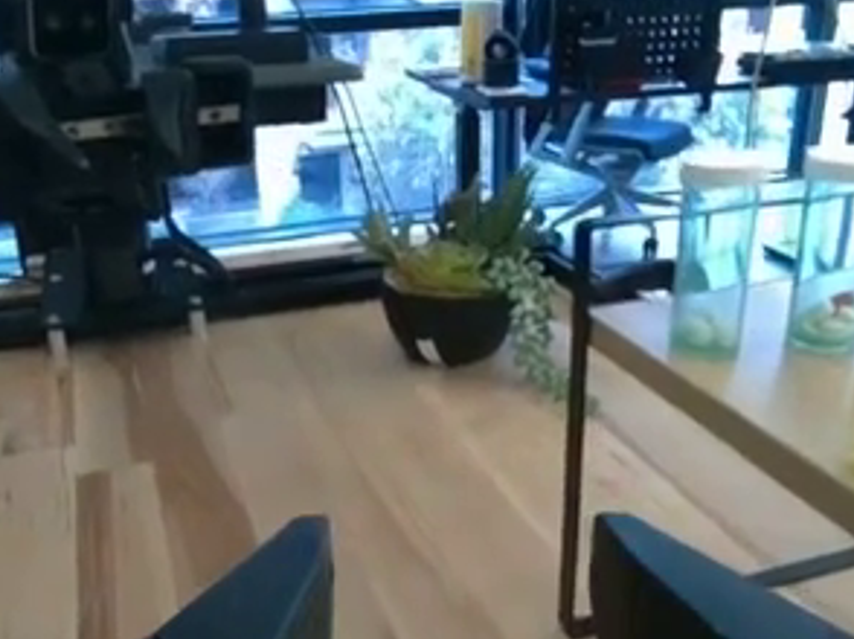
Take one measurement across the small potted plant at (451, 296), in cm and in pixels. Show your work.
True size ≈ 12.0 cm
Opposite edges: (384, 307), (547, 282)
Size in the image = √((547 - 384)² + (307 - 282)²) = 165 px
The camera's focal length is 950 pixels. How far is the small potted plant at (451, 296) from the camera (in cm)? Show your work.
Depth = focal length · true size / size in the image = 950 · 12.0 / 165 = 69.1 cm
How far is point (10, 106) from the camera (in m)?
0.47
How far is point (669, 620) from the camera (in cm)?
8.3
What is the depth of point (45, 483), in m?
0.54
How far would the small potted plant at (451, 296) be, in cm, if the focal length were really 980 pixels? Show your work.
Depth = focal length · true size / size in the image = 980 · 12.0 / 165 = 71.3 cm
